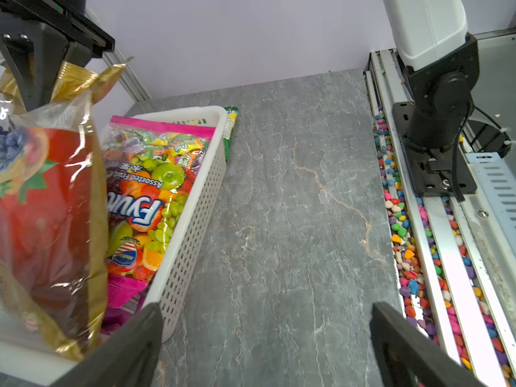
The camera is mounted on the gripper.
From this vantage point, how far off is the gold bag near (40, 217)? Round it.
Answer:
17 cm
Side offset from my fingertips to the gold bag near (40, 217)? Round it.
Answer:
Left 18 cm
How far is the magenta candy bag near (152, 188) laterally from where the fingertips are? Round it.
Answer:
Left 15 cm
Distance from the jaw tips to the magenta candy bag near (152, 188) along the approach axis? Round it.
Answer:
20 cm
